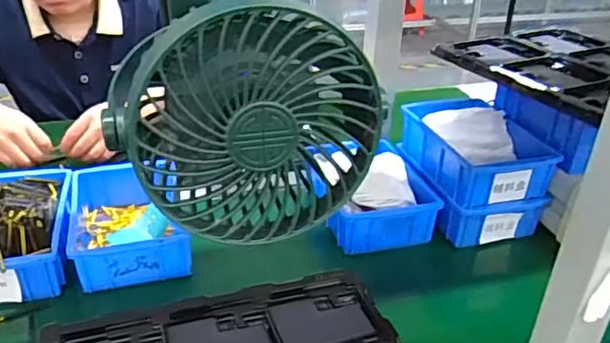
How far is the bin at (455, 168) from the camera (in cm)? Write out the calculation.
Endpoints: (405, 105), (538, 199)
True span ≈ 23.2 cm
Span in pixels = √((538 − 405)² + (199 − 105)²) = 163 px
Focal length ≈ 570 px
Distance = focal length × true span ÷ span in pixels = 570 × 23.2 ÷ 163 = 81.1 cm
